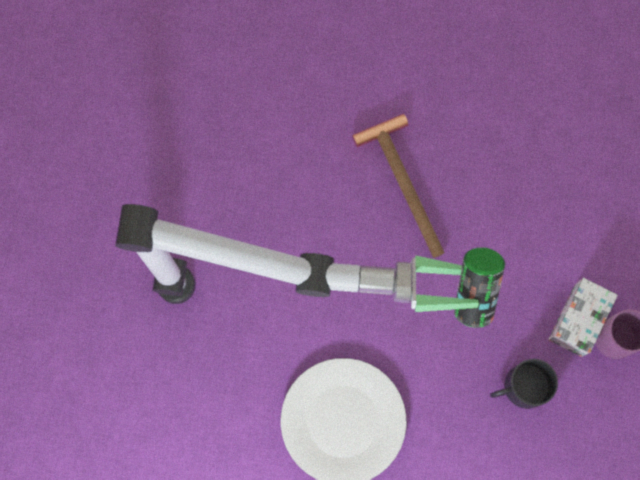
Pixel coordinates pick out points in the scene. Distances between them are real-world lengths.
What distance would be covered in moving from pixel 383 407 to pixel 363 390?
4.9cm

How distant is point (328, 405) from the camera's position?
2.044 meters

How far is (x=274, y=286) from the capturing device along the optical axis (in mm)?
2099

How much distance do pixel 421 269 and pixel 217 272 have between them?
490 millimetres

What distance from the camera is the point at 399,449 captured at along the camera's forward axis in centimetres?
200.7

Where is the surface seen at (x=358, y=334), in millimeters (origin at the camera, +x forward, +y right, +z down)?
(2077, 73, 180)

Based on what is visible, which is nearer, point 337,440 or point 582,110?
point 337,440

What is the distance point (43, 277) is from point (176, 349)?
0.296 metres

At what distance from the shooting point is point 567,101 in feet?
7.140

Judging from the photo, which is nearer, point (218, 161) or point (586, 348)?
point (586, 348)

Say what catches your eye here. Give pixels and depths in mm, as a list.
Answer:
- can (480, 285): 1704 mm
- hammer (401, 175): 2119 mm

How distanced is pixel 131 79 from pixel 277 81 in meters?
0.294

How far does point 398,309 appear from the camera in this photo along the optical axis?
208.7 cm

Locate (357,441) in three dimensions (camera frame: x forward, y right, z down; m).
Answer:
(2.029, 0.070, 0.375)

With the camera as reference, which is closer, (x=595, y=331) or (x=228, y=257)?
(x=228, y=257)

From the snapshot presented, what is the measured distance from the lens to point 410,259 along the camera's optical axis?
2.108 meters

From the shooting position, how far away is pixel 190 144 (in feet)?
7.095

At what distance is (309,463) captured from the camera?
6.588 feet
